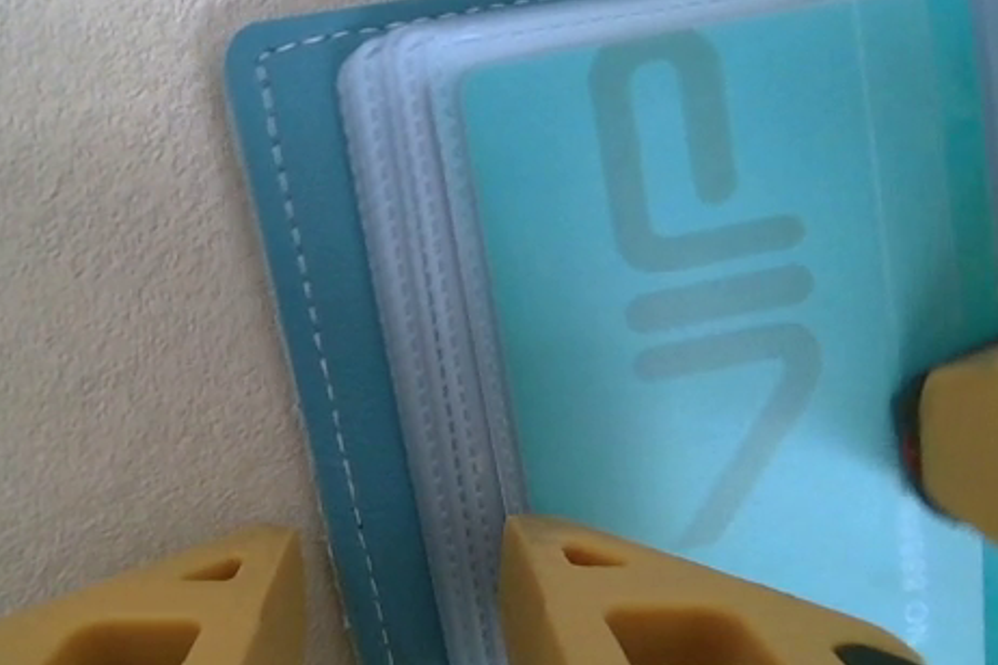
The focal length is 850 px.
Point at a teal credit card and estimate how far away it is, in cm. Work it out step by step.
Position in the image: (735, 212)
Edges: (511, 396), (975, 345)
Apparent size = √((975 - 511)² + (396 - 345)²) = 467 px
Actual size ≈ 5.5 cm
Distance from the camera = focal length × actual size / apparent size = 850 × 5.5 / 467 = 10.0 cm
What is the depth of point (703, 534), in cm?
9.6
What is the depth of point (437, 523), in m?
0.093
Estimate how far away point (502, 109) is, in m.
0.088
